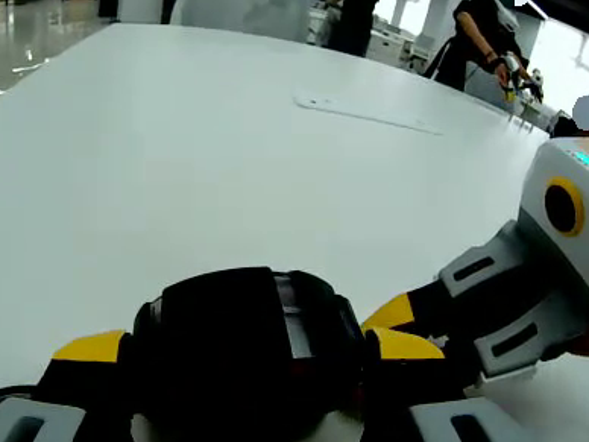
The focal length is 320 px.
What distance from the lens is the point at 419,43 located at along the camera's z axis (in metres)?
4.37

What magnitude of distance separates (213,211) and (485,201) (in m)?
0.36

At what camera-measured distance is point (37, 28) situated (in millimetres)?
2852

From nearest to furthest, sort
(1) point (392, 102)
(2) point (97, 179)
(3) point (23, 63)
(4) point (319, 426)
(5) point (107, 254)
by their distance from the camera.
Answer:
(4) point (319, 426), (5) point (107, 254), (2) point (97, 179), (1) point (392, 102), (3) point (23, 63)

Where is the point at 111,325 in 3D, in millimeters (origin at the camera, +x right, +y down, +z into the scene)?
(-96, 59, 146)

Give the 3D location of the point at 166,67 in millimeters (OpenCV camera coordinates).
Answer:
(-215, -259, 469)

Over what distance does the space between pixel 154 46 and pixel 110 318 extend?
0.64m

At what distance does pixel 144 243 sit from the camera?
19.6cm

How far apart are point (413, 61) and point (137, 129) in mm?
5042

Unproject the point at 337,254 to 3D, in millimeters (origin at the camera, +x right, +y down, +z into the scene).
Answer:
(33, 25, 240)

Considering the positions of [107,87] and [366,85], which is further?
[366,85]

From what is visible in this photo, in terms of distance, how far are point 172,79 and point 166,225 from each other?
1.063 ft

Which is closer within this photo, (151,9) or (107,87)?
(107,87)

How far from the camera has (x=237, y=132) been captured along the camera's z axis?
13.61 inches

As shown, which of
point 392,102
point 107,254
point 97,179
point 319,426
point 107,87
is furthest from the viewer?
point 392,102

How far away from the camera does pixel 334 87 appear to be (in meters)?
0.60

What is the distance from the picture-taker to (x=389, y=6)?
16.800 ft

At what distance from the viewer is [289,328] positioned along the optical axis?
0.09 meters

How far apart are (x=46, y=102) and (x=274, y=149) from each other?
301 millimetres

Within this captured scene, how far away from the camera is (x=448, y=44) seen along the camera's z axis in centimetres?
127.1

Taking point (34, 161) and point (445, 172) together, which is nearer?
point (34, 161)

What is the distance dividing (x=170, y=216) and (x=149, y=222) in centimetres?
1.7

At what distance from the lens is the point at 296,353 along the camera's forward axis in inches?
3.24
